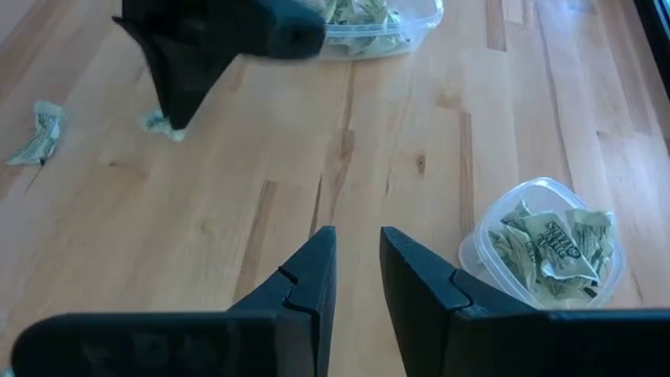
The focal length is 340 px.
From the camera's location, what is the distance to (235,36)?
0.178 meters

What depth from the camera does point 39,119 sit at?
26.1 cm

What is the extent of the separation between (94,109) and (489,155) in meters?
0.343

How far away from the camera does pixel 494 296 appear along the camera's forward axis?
6.5 cm

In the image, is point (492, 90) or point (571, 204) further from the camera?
point (492, 90)

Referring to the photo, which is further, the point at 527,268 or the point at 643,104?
the point at 643,104

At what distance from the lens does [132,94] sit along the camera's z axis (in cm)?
29.0

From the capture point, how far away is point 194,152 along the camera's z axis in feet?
0.898

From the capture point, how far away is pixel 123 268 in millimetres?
230

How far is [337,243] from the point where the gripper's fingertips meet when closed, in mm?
149

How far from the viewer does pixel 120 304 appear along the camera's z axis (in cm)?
22.0

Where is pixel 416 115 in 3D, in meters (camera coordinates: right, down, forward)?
(0.078, -0.066, 0.317)

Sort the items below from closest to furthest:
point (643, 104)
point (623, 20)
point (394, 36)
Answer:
point (394, 36)
point (643, 104)
point (623, 20)

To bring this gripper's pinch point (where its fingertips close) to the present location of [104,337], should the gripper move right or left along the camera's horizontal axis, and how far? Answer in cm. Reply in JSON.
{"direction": "left", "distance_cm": 3.4}

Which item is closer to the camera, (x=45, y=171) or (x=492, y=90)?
(x=45, y=171)

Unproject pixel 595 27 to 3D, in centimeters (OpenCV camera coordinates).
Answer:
(32.0, -19.4, 40.9)

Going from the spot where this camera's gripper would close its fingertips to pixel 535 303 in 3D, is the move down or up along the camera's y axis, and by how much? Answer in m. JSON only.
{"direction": "down", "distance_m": 0.052}

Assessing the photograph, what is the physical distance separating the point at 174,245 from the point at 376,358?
0.159 meters

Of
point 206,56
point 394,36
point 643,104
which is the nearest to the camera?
point 206,56

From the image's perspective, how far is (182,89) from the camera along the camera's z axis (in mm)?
238

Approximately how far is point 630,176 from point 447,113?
0.598 feet

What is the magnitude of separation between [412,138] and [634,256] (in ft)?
0.684

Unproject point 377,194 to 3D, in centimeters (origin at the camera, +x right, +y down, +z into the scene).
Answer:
(3.7, 0.6, 27.8)

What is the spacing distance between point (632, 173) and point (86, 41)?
525 mm

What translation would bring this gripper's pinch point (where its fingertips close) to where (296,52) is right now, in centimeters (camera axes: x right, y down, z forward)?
(-3.1, -9.5, 8.5)

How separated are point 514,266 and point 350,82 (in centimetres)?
21.1

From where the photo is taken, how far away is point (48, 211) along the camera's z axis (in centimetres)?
24.0
